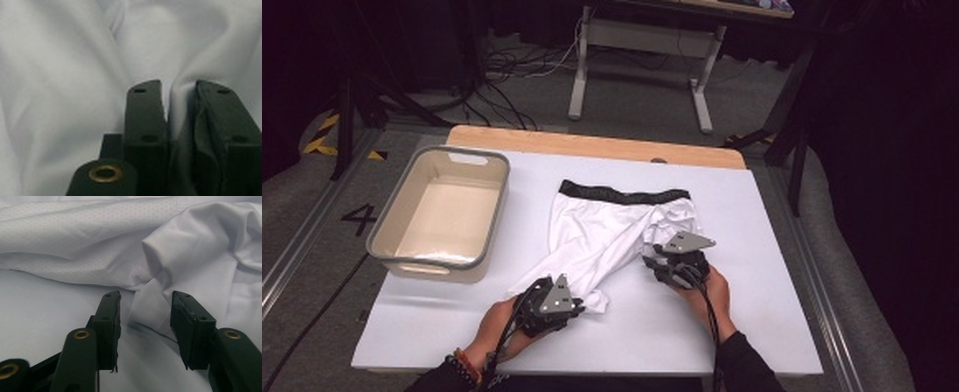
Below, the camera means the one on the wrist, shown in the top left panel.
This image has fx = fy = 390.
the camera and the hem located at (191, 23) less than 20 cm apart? Yep.
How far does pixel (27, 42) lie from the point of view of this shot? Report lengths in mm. 121 mm.
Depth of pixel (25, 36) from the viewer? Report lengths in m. 0.122 m.
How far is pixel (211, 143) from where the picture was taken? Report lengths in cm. 8.5 cm.
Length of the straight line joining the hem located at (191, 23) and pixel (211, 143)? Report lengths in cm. 4.5 cm.
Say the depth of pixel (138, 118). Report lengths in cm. 8.9 cm.
